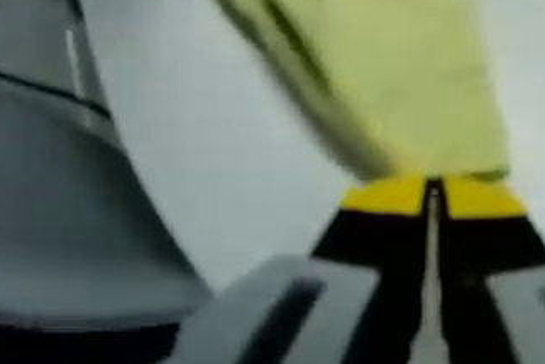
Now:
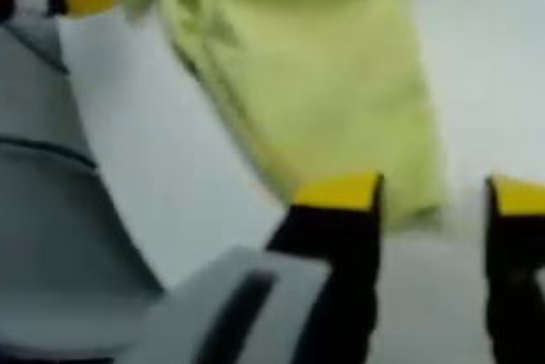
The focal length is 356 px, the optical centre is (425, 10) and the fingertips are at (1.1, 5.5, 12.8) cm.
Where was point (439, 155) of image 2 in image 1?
[501, 124]
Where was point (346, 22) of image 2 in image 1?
out of view
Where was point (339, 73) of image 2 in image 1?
[409, 37]
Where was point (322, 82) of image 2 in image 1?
[394, 43]
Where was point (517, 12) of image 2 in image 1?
out of view
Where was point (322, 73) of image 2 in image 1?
[389, 33]
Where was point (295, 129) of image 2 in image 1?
[362, 82]
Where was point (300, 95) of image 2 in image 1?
[372, 53]
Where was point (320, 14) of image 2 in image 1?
out of view
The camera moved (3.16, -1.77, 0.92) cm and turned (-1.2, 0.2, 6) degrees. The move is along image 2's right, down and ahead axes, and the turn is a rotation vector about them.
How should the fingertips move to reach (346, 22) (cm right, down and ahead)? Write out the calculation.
Match in image 1: out of view, so can't triangulate
Depth by eye ≈ 17.2 cm
Right of the camera = (x − centre x) × depth ÷ focal length = (346 − 425) × 17.2 ÷ 356 = -3.8 cm
Down from the camera = (y − centre y) × depth ÷ focal length = (22 − 10) × 17.2 ÷ 356 = 0.6 cm
From the fingertips = (right, down, depth) − fingertips = (-3.8, 0.6, 17.2) − (1.1, 5.5, 12.8) = (-4.9, -4.9, 4.4) cm
Would closing now pinch that exact spot? no
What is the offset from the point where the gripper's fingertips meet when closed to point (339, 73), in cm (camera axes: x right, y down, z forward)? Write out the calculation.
Match in image 1: (409, 37)
Lens distortion: small
Without the rotation = (409, 37) rotated by (1.2, -0.2, -6) degrees = (410, 31)
Shift in x = 410 − 339 = 71 px
Pixels from centre = 410 − 425 = -15 px
Depth = (focal length × move right − pixels from centre × move ahead) ÷ shift = (356 × 3.16 − (-15) × 0.92) ÷ 71 = (1124.96 − (-13.8)) ÷ 71 = 1138.76 ÷ 71 = 16.0 cm
Right of the camera ≈ -4.0 cm
Down from the camera ≈ 2.9 cm
From the fingertips = (right, down, depth) − fingertips = (-4.0, 2.9, 16.0) − (1.1, 5.5, 12.8) = (-5.1, -2.6, 3.2) cm
Would closing now pinch that exact spot? no
